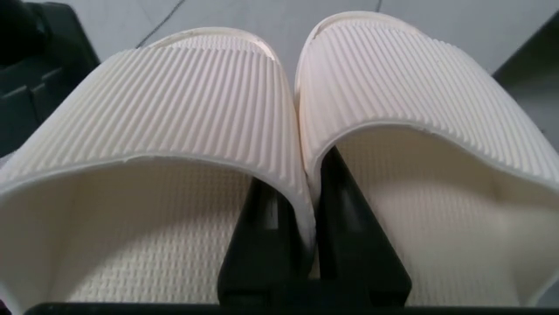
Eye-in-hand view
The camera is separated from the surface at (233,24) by 784 mm.
